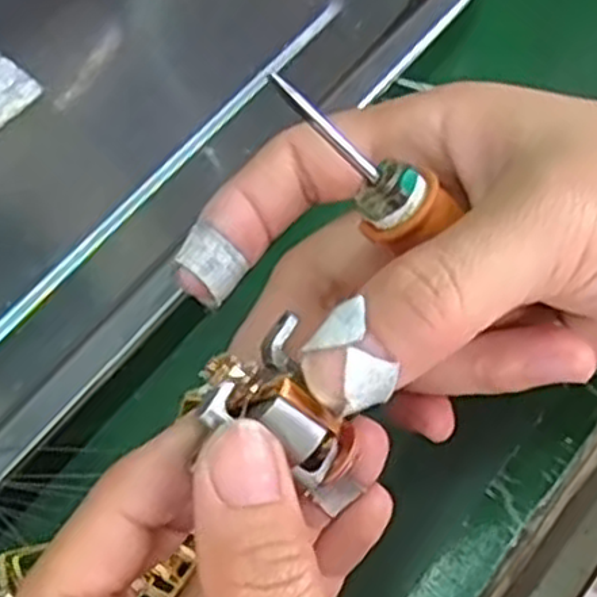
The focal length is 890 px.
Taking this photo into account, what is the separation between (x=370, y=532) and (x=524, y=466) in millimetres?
71

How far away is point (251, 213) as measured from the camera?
0.657 ft

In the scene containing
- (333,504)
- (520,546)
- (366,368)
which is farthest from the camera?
(520,546)

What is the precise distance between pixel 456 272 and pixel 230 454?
5.2cm

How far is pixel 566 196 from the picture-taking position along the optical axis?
6.24 inches

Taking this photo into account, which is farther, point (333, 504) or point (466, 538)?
point (466, 538)

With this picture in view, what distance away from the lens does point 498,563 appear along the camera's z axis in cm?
23.2

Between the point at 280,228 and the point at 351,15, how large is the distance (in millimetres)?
155

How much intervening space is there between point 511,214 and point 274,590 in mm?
77

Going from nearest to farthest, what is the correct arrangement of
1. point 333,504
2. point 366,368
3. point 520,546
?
point 366,368 < point 333,504 < point 520,546

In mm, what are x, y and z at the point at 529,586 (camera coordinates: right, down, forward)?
(70, 87, 268)

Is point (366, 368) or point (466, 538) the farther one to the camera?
point (466, 538)

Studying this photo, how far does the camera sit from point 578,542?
272mm

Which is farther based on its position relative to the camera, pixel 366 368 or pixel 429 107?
pixel 429 107

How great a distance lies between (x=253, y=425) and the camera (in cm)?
16.5

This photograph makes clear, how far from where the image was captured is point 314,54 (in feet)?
1.060

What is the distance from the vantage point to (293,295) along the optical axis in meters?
0.201

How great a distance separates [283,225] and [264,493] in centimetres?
6.6

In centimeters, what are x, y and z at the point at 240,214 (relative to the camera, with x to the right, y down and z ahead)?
(-1.3, -1.9, 20.0)

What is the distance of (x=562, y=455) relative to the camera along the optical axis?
24.2 cm

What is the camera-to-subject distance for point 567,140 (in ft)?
0.551

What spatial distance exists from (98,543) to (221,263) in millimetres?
62

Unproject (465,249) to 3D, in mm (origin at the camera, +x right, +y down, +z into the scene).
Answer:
(30, -9, 159)
